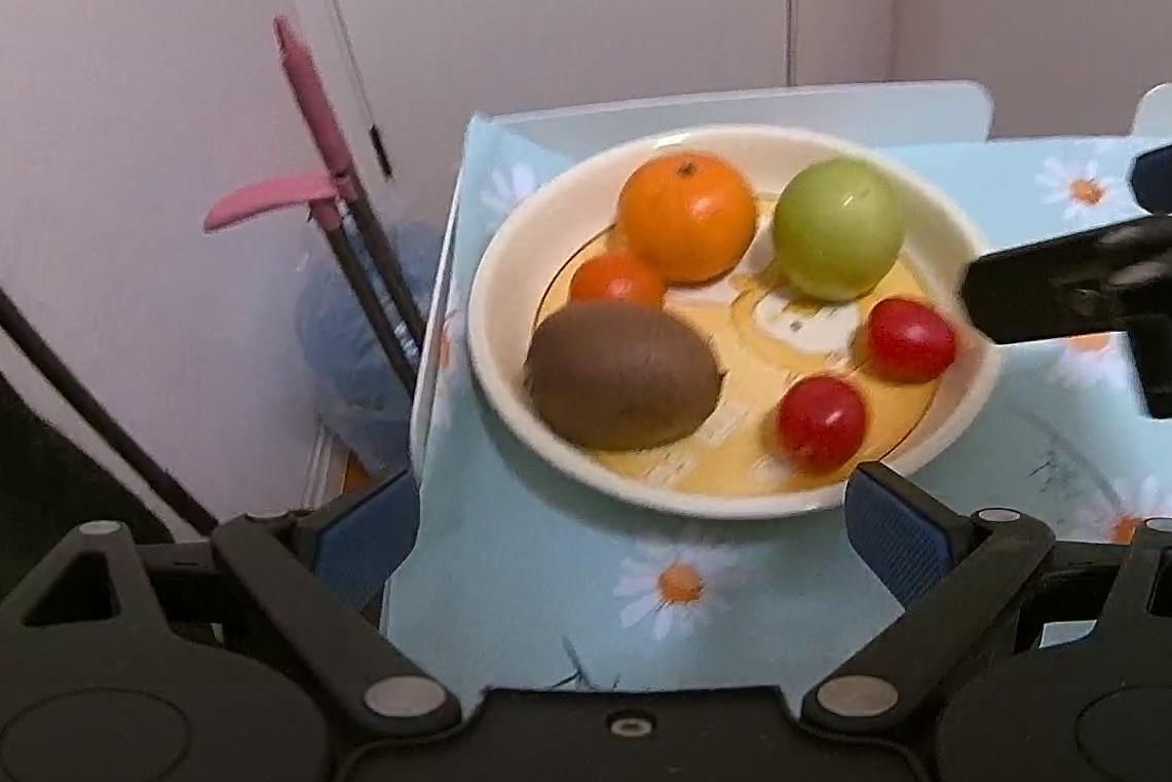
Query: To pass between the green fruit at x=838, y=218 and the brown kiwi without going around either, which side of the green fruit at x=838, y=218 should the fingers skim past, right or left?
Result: left
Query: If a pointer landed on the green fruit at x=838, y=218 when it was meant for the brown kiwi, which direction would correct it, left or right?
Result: left
